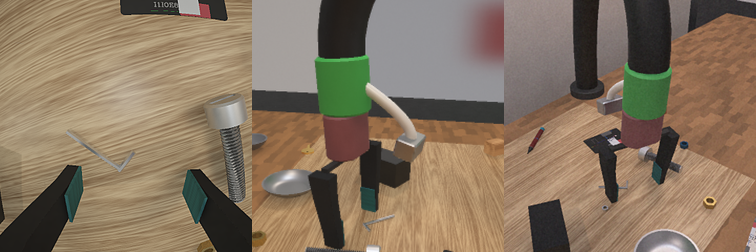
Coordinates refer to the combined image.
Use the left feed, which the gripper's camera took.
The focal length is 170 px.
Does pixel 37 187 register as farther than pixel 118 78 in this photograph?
Yes

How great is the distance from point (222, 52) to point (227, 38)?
0.56 inches

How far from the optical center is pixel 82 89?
12.3cm

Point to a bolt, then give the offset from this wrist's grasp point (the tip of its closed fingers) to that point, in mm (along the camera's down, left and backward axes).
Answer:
(231, 138), offset (-36, -66, 28)

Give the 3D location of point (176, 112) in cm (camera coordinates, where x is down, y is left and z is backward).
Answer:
(-1.0, -3.7, -12.4)

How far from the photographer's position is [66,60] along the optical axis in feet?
0.390

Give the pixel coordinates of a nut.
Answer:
(206,246)

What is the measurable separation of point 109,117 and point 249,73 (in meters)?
0.120

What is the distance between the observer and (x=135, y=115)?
0.413ft

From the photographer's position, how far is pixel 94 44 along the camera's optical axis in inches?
4.56

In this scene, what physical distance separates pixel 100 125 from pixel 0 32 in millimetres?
128

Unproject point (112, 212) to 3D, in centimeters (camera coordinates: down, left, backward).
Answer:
(7.9, 1.2, -14.5)

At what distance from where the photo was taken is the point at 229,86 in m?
0.118

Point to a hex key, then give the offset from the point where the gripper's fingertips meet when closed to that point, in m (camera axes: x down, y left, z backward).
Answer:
(101, 155), offset (-0.022, 0.025, 0.004)

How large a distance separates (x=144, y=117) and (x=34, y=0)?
0.137 metres

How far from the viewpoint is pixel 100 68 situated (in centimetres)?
11.9

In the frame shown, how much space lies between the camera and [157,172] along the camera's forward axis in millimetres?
135

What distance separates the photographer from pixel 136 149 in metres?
0.131
